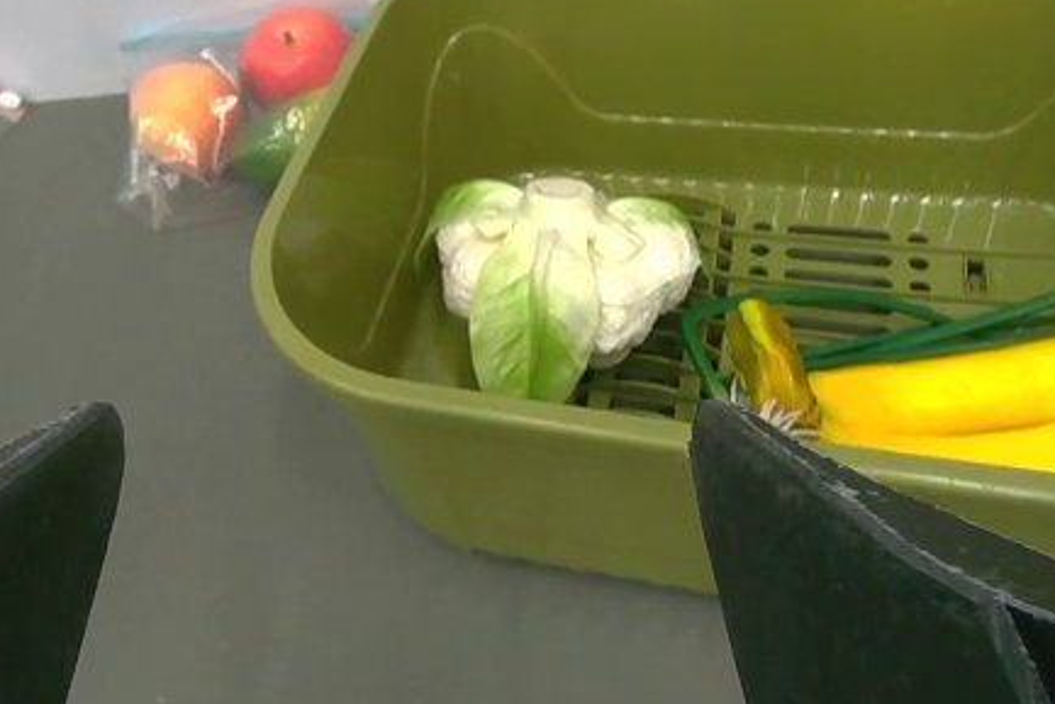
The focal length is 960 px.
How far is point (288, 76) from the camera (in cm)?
61.4
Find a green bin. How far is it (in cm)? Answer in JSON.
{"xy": [956, 123], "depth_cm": 47.2}
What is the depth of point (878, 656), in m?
0.090
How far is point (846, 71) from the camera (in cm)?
46.7
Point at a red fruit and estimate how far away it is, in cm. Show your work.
Location: (296, 49)
Edge pixels: (252, 94), (332, 15)
Apparent size = √((332 − 252)² + (94 − 15)²) = 112 px
Real size ≈ 7.5 cm
Distance from the camera = focal length × real size ÷ apparent size = 960 × 7.5 ÷ 112 = 64.3 cm
